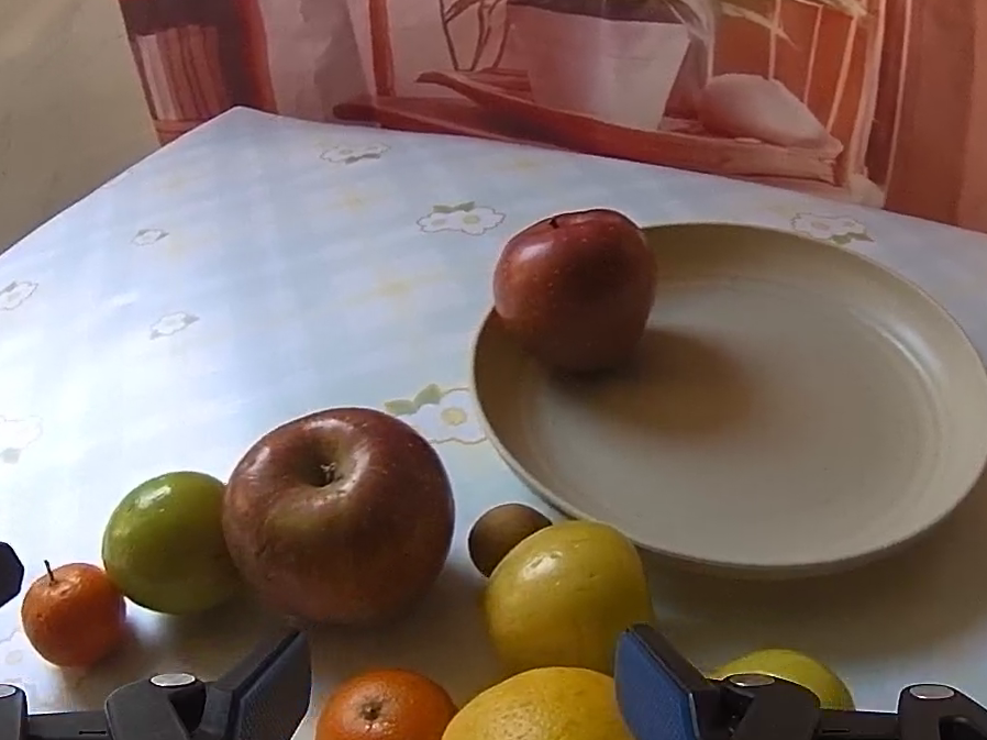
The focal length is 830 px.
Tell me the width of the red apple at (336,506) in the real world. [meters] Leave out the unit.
0.065
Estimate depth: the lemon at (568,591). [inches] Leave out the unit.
7.9
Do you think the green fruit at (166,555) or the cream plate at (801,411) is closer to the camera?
green fruit
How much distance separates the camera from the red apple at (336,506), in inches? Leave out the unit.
8.4
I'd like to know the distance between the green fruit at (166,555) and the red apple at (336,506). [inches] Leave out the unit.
2.4
